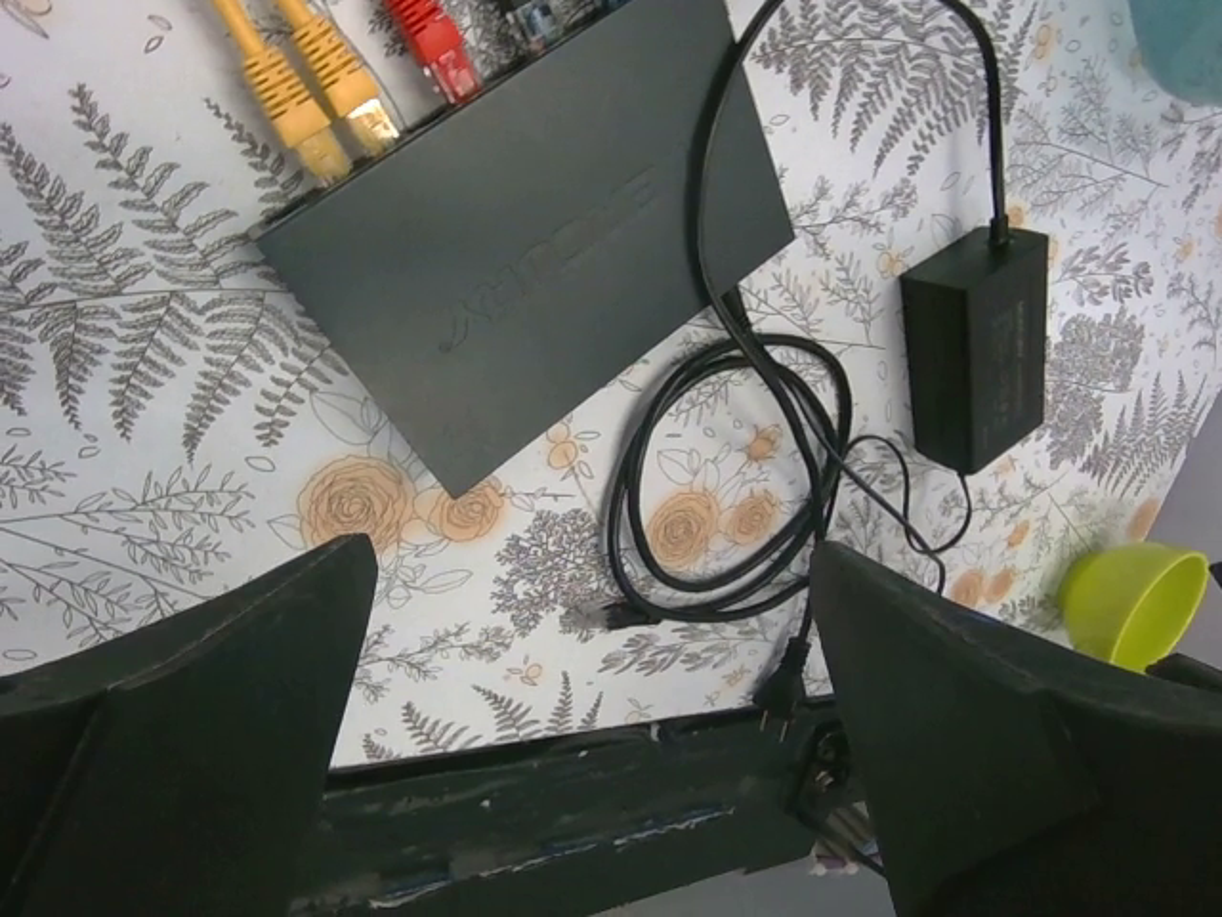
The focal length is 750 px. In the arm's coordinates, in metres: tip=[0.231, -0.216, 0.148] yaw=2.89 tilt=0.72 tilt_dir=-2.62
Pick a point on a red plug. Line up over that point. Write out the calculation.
Red plug: pixel (436, 46)
Going straight down, the gripper lands at: (417, 414)
Gap right in the image ≈ 0.016 m
Gap up in the image ≈ 0.101 m
Image right, in the arm's axes = (cos(yaw), sin(yaw)) = (cos(2.89), sin(2.89)) = (-0.969, 0.249)
Image up, in the arm's axes = (-sin(yaw), cos(yaw)) = (-0.249, -0.969)
Move = gap right * image right + gap up * image up = 0.016 * (-0.969, 0.249) + 0.101 * (-0.249, -0.969) = (-0.041, -0.094) m
New position = tip + move = (0.231, -0.216) + (-0.041, -0.094) = (0.190, -0.310) m
Length of the move = sqrt((-0.041)^2 + (-0.094)^2) = 0.103 m
Lined up already (within 0.02 m)? 0.103 >= 0.02, so no
